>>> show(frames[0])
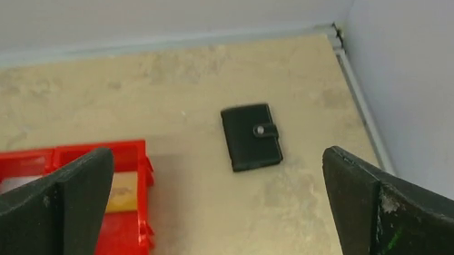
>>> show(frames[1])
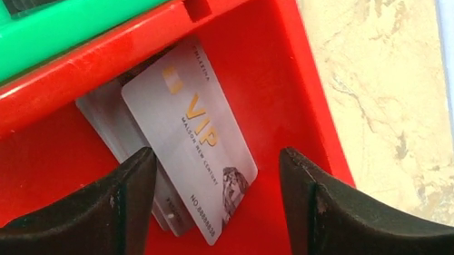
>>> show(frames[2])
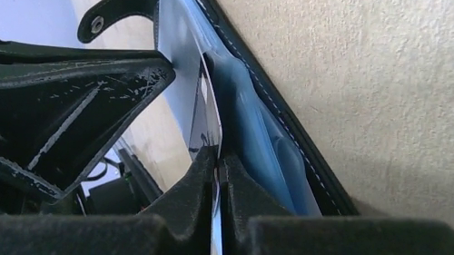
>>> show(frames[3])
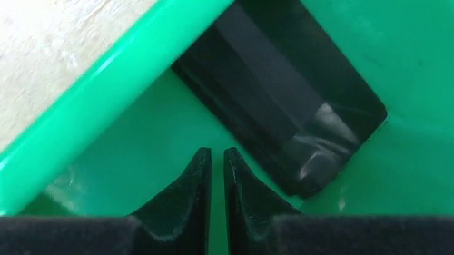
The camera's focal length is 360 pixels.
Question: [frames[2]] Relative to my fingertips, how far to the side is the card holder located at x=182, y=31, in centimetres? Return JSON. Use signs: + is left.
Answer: {"left_cm": 1.5}

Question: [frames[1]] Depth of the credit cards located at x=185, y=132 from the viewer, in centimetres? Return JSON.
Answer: {"estimate_cm": 16.1}

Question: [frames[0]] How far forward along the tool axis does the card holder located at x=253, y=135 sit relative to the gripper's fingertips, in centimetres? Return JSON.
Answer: {"estimate_cm": 23.7}

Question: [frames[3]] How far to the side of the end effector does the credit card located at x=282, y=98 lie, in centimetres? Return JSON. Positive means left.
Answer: {"left_cm": -2.8}

